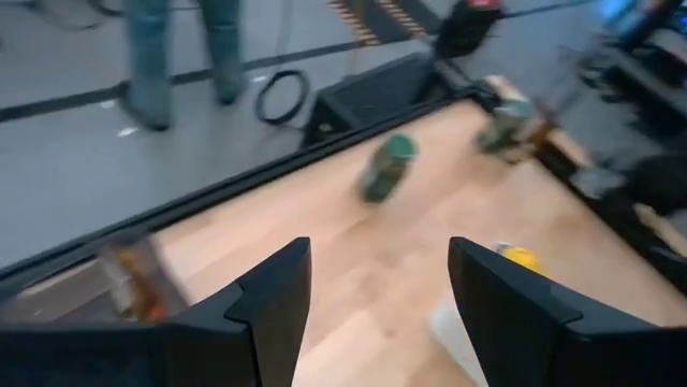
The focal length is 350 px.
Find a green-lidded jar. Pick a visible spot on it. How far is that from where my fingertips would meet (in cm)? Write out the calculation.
Where the fingertips would meet: pixel (378, 257), depth: about 11.0 cm
Green-lidded jar: pixel (397, 152), depth: about 43.9 cm
Forward = object depth - fingertip depth = 43.9 - 11.0 = 32.9 cm
Right of the fingertips: about 5.5 cm
Down from the fingertips: about -7.6 cm
Total distance = sqrt(forward^2 + right^2 + down^2) = sqrt(32.9^2 + 5.5^2 + (-7.6)^2) = 34.2 cm
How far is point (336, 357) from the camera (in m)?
0.38
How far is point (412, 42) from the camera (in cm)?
255.3
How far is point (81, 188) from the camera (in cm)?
119.7
